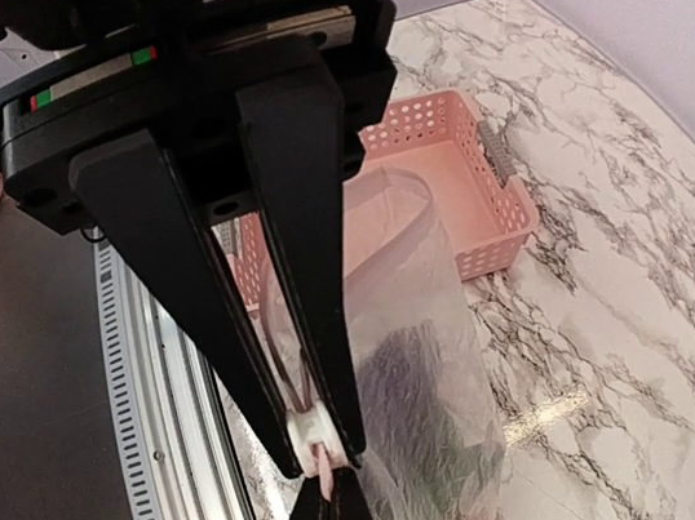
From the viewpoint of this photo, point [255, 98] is 8cm away.
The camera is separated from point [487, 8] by 70cm.
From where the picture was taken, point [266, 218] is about 8cm away.
